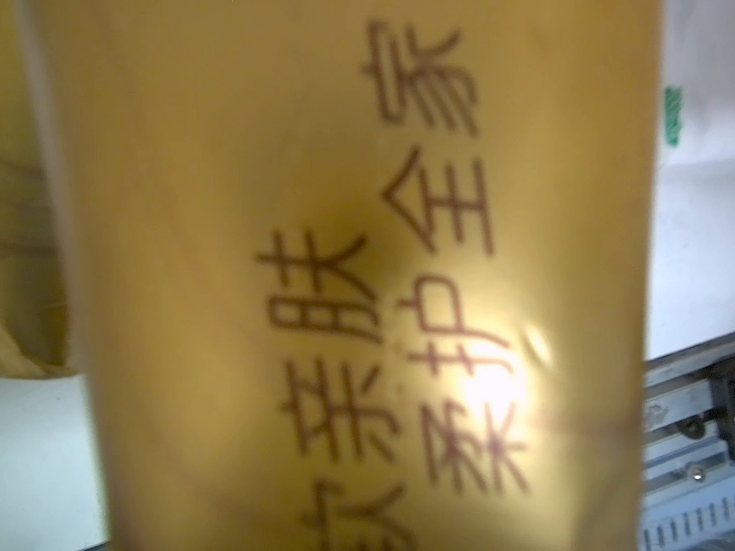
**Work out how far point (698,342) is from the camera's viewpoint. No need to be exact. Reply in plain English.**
The camera sees point (698,342) at a depth of 20 cm.

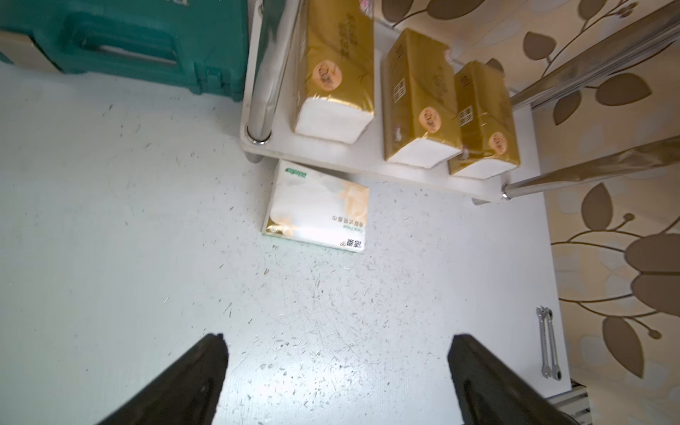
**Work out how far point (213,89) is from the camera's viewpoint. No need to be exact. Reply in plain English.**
The camera sees point (213,89) at a depth of 31 cm.

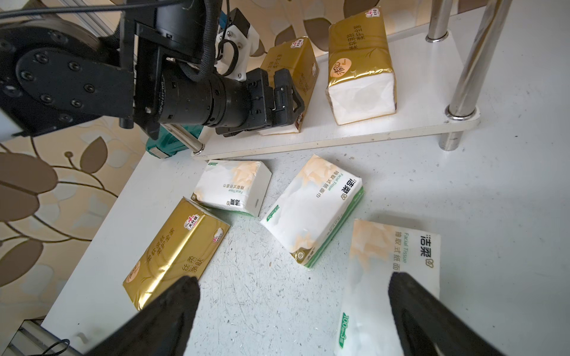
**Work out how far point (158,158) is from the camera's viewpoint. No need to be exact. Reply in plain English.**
The camera sees point (158,158) at a depth of 60 cm.

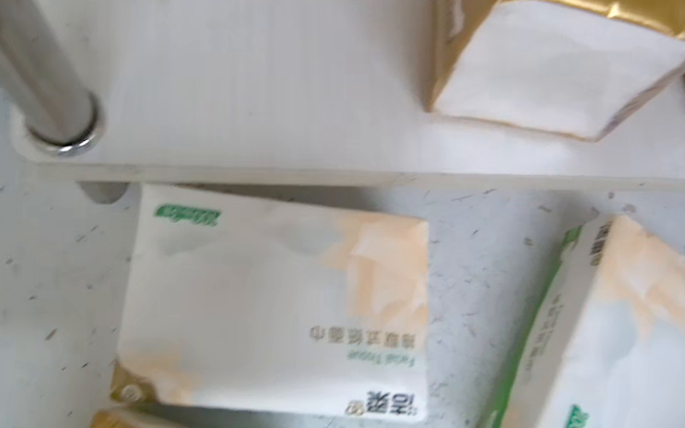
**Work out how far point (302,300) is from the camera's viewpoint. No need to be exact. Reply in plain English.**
The camera sees point (302,300) at a depth of 21 cm.

